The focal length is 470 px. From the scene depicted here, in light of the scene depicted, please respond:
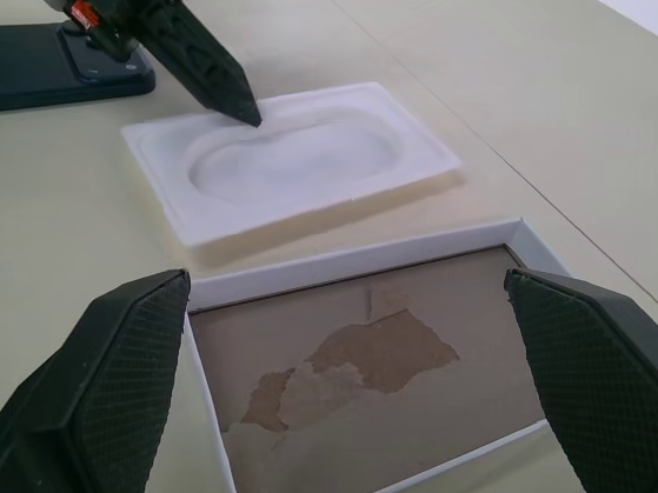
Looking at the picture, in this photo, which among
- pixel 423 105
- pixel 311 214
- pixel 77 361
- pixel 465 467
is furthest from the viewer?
pixel 423 105

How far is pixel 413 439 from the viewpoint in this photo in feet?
0.528

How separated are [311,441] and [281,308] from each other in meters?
0.054

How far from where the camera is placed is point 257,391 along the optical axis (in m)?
0.163

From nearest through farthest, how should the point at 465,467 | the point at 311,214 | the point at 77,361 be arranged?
1. the point at 77,361
2. the point at 465,467
3. the point at 311,214

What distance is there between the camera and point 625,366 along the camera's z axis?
0.066 metres

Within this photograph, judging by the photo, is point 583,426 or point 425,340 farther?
point 425,340

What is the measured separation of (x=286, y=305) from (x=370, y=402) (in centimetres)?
5.1

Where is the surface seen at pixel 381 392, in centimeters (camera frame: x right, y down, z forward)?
(1.9, 5.4, 17.1)

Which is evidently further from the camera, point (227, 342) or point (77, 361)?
point (227, 342)

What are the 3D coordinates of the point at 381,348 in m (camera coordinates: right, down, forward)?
(0.021, 0.041, 0.185)

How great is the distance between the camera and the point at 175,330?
3.52 inches

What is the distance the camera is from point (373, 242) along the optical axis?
0.218 metres

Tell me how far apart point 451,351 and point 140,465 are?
0.471 ft

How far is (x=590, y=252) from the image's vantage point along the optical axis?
24.7 centimetres

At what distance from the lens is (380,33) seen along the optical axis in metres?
0.387

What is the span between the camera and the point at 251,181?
23.4 centimetres

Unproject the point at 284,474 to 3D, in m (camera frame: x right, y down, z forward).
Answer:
(-0.014, 0.073, 0.146)

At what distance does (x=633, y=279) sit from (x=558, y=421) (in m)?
0.196

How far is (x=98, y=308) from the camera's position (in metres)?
0.072

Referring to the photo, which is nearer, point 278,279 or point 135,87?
point 278,279

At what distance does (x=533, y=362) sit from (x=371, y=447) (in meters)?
0.083

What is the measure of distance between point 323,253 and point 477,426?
9.2 cm
